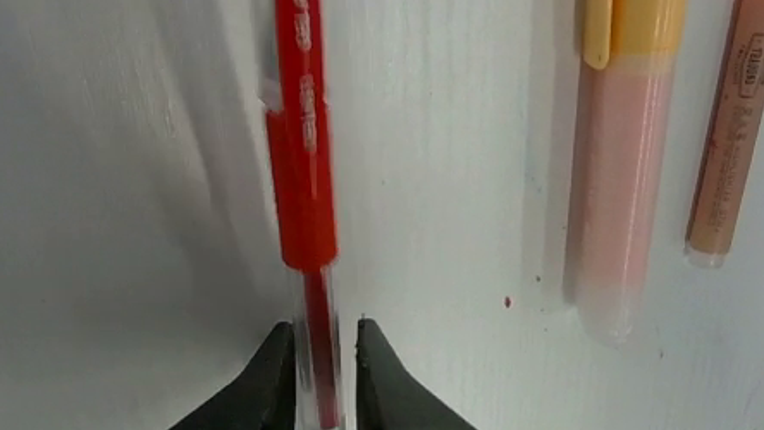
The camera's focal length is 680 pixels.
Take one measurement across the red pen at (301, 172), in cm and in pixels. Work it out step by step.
Real span ~ 1.1 cm
Edge pixels: (272, 175), (331, 171)
Span in the image = sqrt((331 - 272)**2 + (175 - 171)**2) = 59 px
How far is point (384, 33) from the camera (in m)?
0.135
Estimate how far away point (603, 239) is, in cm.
17.7
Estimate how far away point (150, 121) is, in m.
0.120
